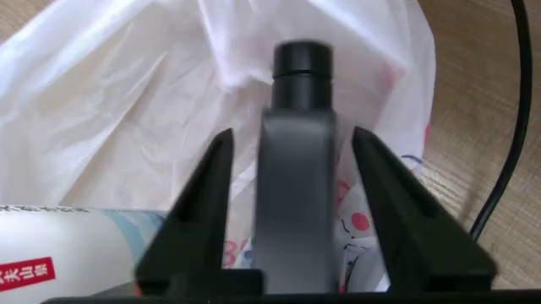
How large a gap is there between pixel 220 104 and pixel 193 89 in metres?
0.03

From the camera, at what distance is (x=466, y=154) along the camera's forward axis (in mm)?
180

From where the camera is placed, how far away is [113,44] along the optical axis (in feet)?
0.68

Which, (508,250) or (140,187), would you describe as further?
(140,187)

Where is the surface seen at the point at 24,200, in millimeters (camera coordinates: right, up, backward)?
(-177, -36, -199)

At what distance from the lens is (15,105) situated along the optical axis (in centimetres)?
18.6

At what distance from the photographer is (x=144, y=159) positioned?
21.1 cm

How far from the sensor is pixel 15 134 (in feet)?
0.62

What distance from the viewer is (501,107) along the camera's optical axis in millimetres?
185

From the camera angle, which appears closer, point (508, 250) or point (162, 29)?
point (508, 250)

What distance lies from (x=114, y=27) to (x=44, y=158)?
0.11 meters

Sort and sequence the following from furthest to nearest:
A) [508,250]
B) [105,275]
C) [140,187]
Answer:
[140,187], [508,250], [105,275]

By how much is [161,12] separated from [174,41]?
0.02m

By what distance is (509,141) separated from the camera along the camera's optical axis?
0.18 meters

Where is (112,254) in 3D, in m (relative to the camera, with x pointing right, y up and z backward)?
(-0.054, -0.036, -0.095)

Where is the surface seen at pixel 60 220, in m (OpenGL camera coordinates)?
(-0.067, -0.023, -0.089)

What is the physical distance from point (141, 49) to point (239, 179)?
0.13 meters

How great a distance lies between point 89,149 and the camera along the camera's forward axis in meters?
0.21

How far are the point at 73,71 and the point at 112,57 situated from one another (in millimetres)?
28

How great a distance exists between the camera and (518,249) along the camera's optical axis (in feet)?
0.54

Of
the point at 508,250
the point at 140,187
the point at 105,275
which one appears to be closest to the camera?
the point at 105,275

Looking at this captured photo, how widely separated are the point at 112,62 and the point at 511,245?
295mm

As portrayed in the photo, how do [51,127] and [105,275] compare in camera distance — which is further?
[51,127]
